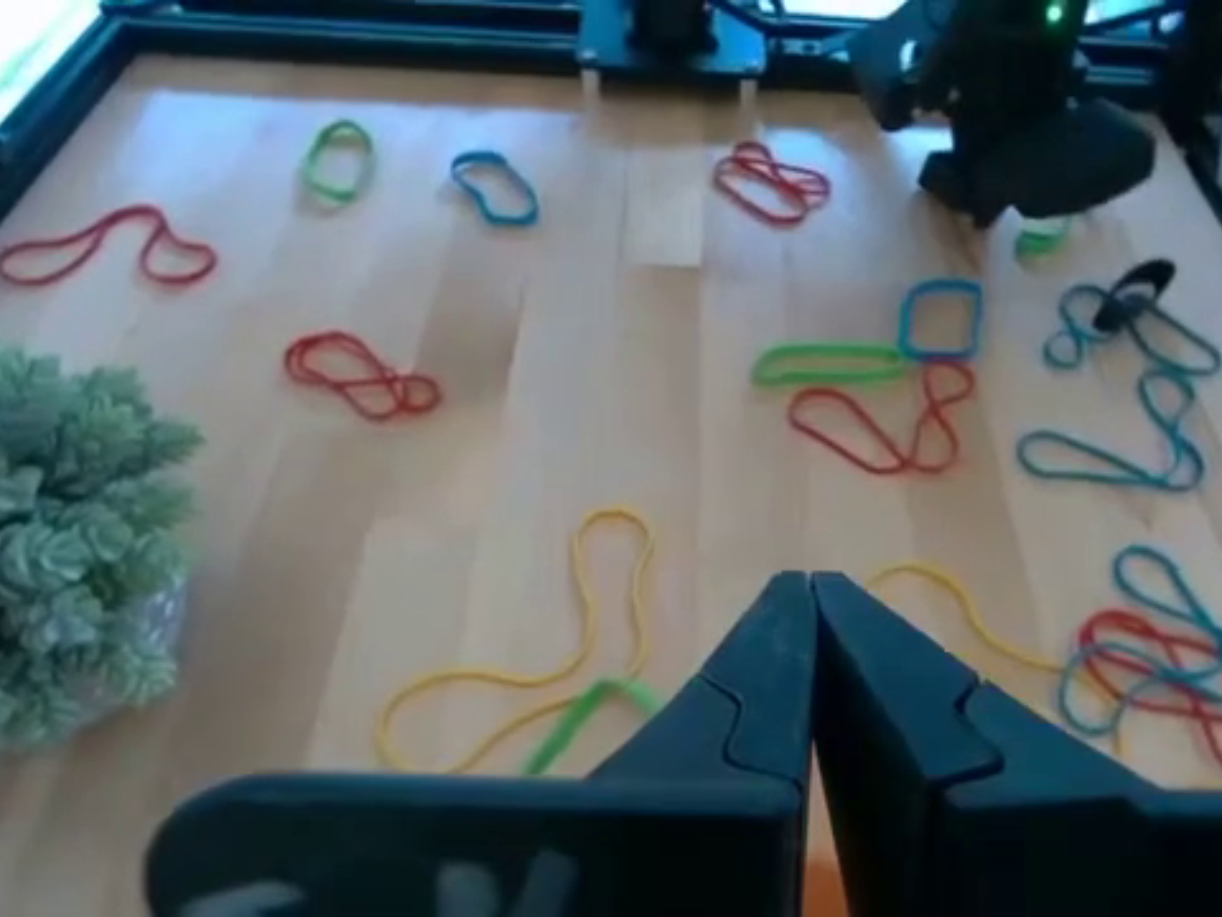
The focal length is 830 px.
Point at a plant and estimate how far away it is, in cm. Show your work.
Position in the image: (34, 505)
Edges: (43, 357), (43, 745)
Size in pixels = 745 - 357 = 388 px
Real size ≈ 10.7 cm
Depth = focal length · real size / size in pixels = 830 · 10.7 / 388 = 22.9 cm
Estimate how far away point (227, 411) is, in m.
0.380
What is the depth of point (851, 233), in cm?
48.5
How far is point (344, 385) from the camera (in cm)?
39.2
